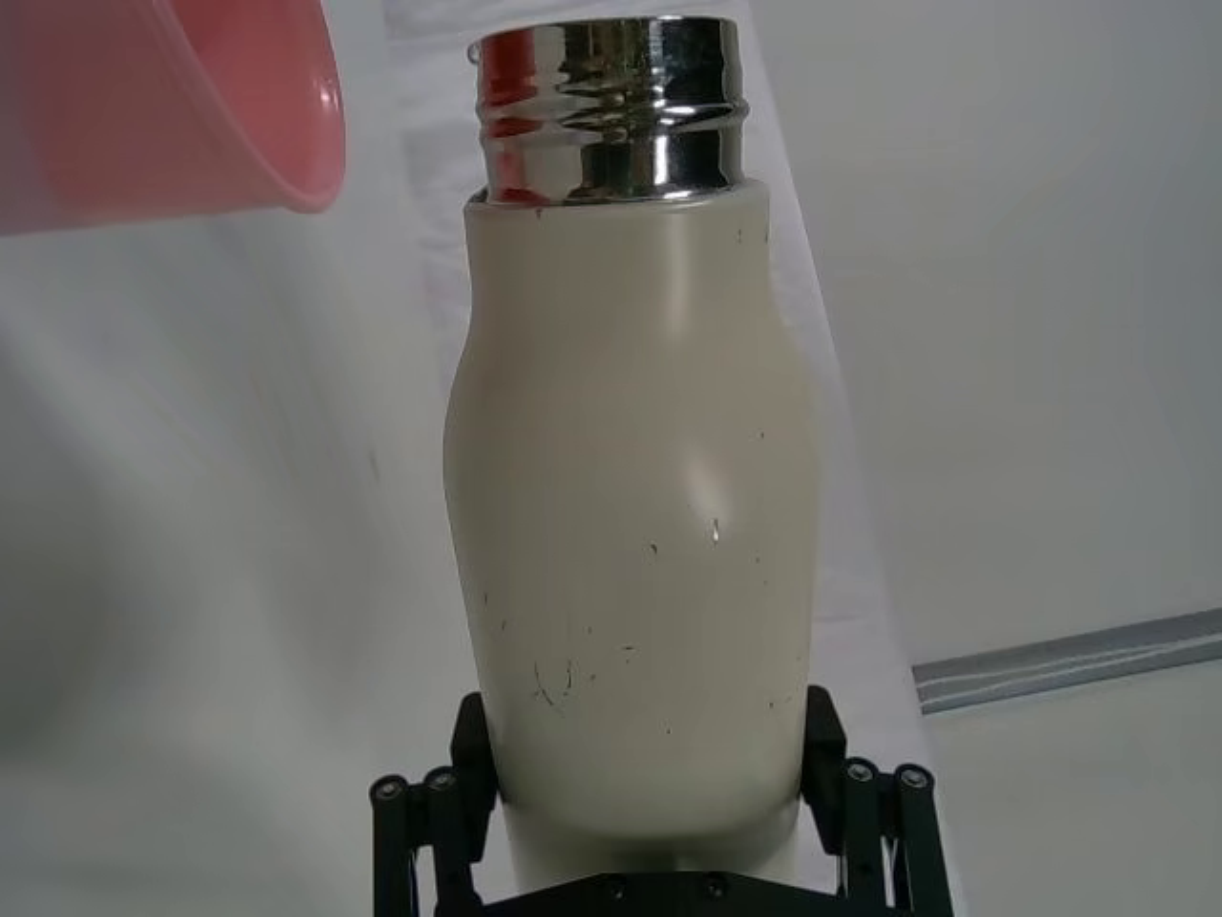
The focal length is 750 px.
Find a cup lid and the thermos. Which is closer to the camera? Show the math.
Cup lid: pixel (193, 115), depth ≈ 9.0 cm
Thermos: pixel (631, 518), depth ≈ 11.9 cm
Depths: 9.0 < 11.9
Answer: cup lid
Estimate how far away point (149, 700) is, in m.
0.181
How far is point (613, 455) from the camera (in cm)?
11.6
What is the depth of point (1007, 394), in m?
0.763
